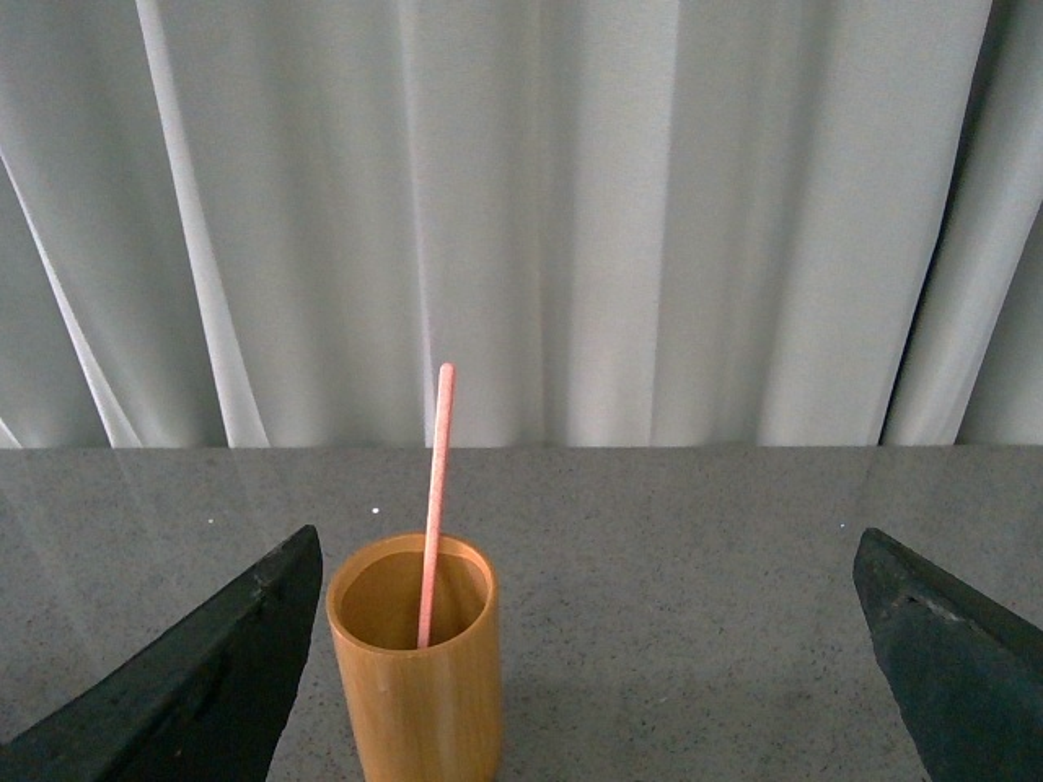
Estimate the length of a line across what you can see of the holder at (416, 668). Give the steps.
Actual size ≈ 7.2 cm
Edges: (338, 660), (497, 655)
Size in the image = √((497 - 338)² + (660 - 655)²) = 159 px
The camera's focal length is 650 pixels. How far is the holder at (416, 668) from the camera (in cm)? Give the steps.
Distance from the camera = focal length × actual size / size in the image = 650 × 7.2 / 159 = 29.4 cm
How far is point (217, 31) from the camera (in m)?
0.458
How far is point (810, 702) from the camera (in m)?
0.394
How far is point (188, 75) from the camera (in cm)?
46.2
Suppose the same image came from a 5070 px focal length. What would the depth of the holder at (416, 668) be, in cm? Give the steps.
Distance from the camera = focal length × actual size / size in the image = 5070 × 7.2 / 159 = 229.6 cm
